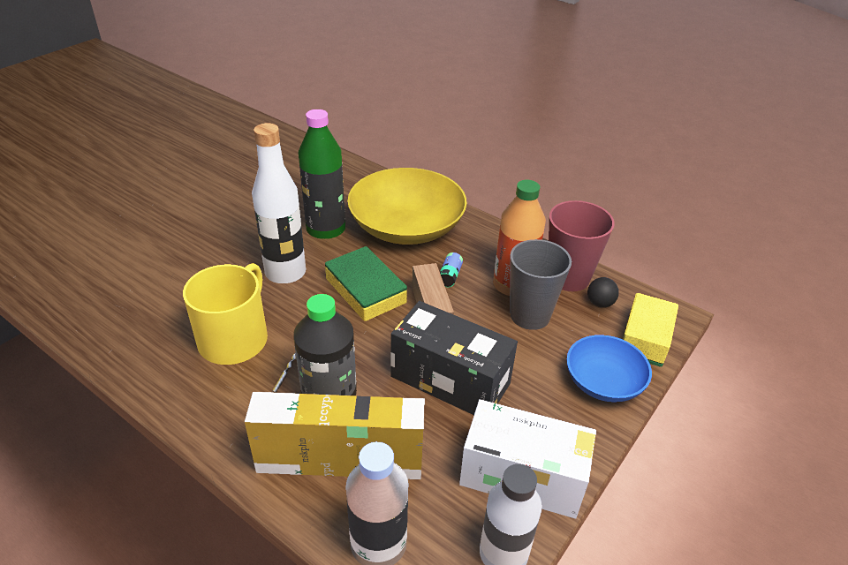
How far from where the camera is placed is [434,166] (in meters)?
2.47

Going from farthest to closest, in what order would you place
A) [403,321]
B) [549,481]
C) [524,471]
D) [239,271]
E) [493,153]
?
[493,153] → [239,271] → [403,321] → [549,481] → [524,471]

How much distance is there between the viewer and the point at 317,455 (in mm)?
719

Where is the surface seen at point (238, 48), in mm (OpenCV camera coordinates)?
(-870, -1099, 3202)

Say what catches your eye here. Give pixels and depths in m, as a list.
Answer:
- bottle (321, 178): 0.989 m
- cup (580, 247): 0.919 m

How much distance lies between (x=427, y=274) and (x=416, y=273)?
0.58 inches

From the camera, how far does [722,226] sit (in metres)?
2.25

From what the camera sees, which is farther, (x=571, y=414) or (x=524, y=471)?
(x=571, y=414)

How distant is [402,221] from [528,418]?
18.43 inches

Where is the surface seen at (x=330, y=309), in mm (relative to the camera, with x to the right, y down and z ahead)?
(-100, 29, 730)

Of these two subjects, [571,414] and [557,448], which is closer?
[557,448]

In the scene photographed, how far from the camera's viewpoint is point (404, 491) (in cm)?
61.2

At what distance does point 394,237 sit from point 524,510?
49.7 cm

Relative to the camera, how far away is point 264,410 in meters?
0.69

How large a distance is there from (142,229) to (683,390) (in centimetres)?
131.8

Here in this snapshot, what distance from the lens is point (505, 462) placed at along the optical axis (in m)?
0.69

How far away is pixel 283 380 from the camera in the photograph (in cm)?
84.5

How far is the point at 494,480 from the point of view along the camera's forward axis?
716 mm
